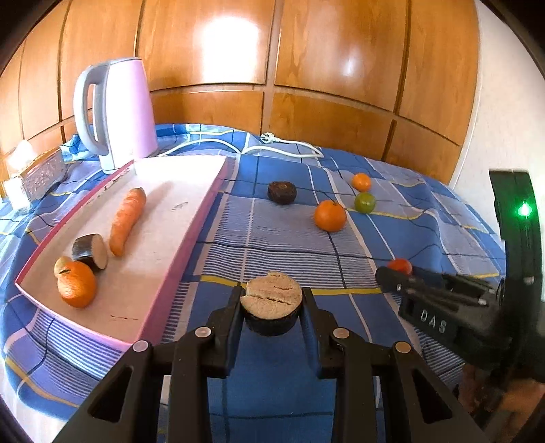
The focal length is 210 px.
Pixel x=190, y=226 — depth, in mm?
Roughly 171 millimetres
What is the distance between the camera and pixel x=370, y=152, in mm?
Roughly 553 millimetres
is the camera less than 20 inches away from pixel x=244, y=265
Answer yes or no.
Yes
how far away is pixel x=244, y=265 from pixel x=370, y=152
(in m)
Roughly 0.570 metres
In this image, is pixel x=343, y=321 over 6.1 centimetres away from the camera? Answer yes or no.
Yes
